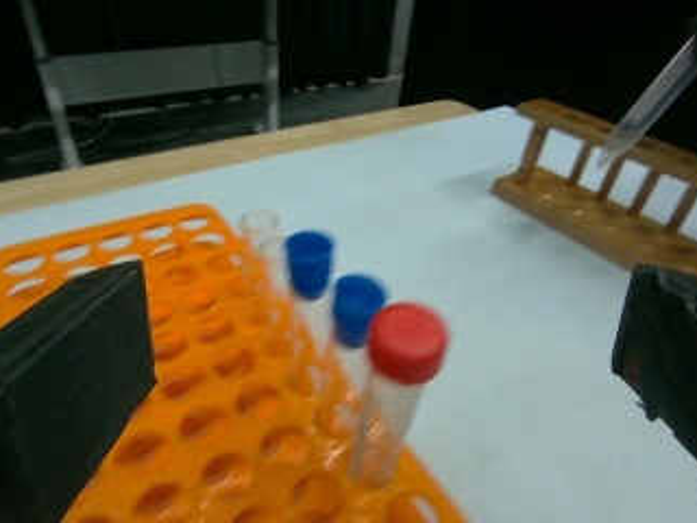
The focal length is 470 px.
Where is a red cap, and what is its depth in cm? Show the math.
Pixel: (410, 336)
Endpoints: (409, 303), (409, 384)
Apparent size = 384 - 303 = 81 px
Physical size ≈ 2.1 cm
Depth = focal length * physical size / apparent size = 470 * 2.1 / 81 = 12.2 cm
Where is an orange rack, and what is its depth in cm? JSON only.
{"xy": [223, 456], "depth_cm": 16.9}
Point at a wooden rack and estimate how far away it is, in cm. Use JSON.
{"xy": [610, 225], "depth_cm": 38.4}
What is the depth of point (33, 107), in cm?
180.0
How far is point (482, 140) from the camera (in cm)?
54.3
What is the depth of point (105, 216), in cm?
36.4
